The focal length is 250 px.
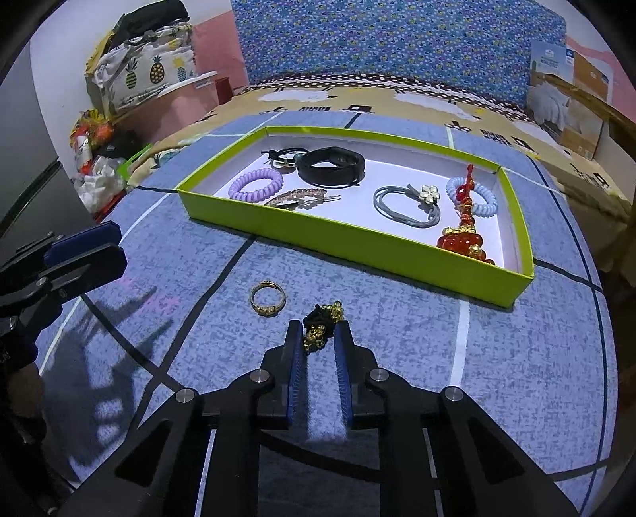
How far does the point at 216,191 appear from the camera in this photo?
0.23 metres

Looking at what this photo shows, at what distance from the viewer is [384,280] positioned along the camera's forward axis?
14.7cm

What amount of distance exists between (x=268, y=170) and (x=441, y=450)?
0.25m

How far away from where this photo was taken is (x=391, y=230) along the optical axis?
17.3 cm

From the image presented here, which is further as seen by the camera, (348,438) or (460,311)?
(460,311)

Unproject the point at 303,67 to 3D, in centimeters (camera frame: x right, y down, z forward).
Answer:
(-7.7, -114.8, 105.8)

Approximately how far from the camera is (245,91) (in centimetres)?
101.1

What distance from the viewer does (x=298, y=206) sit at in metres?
0.20

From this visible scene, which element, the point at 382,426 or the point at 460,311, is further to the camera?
the point at 460,311

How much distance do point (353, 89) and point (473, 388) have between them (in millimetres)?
1103

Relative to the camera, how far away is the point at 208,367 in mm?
119

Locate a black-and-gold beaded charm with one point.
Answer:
(318, 328)

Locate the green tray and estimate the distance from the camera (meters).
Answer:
[357, 235], 0.137 meters

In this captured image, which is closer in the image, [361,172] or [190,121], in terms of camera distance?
[361,172]

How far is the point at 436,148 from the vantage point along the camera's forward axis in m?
0.21

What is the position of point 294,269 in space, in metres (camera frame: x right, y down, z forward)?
(-0.014, 0.002, 0.159)

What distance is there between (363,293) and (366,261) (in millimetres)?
21

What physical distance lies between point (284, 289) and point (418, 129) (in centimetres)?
32.4

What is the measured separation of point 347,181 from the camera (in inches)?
8.24

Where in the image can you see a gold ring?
[267,299]

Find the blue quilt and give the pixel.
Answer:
[397, 338]
